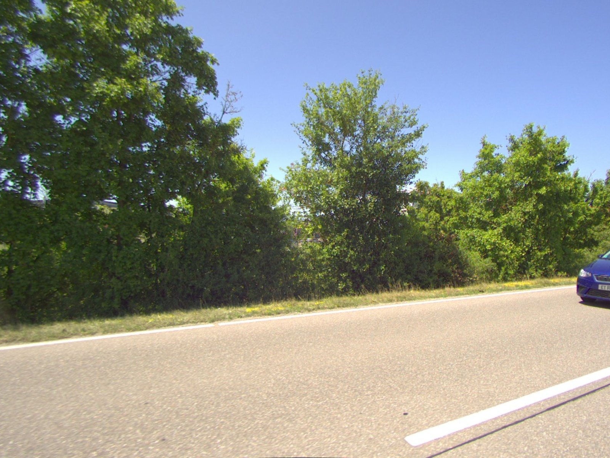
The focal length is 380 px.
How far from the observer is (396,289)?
9.32m

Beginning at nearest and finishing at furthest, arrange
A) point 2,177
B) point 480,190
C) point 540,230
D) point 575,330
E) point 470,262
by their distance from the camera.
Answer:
1. point 575,330
2. point 2,177
3. point 470,262
4. point 480,190
5. point 540,230

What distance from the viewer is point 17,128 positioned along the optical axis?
6.85 metres

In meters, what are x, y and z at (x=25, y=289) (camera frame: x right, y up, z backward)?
(-4.99, -1.04, -6.68)

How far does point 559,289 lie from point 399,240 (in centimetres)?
435

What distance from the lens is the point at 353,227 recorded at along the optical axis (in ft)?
35.4

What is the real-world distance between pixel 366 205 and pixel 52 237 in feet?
24.1

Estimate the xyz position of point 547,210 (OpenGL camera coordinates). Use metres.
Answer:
(9.42, 0.69, -14.62)

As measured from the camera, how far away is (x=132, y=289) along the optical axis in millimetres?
7685

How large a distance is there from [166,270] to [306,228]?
5.26m

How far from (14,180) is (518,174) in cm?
1555

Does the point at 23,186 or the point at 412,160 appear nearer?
the point at 23,186

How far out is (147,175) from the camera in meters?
7.44

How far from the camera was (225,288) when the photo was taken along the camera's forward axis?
8721 mm

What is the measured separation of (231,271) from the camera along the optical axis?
344 inches

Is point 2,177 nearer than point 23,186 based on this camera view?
Yes

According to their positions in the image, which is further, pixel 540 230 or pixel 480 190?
pixel 540 230

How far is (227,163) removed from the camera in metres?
8.79

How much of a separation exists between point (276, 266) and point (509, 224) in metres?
9.90

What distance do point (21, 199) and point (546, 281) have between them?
44.9 feet

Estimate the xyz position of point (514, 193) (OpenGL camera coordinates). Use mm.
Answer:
(9028, 1457, -16168)

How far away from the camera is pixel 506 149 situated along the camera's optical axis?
48.7 feet

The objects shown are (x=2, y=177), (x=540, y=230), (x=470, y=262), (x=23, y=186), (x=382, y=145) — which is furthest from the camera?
(x=540, y=230)
